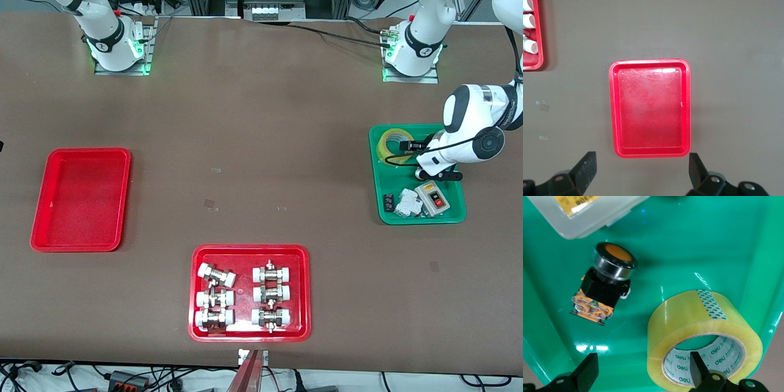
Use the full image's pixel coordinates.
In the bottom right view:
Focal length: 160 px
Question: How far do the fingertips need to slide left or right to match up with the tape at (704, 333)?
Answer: Right: 53 mm.

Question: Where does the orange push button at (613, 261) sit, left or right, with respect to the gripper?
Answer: Left.

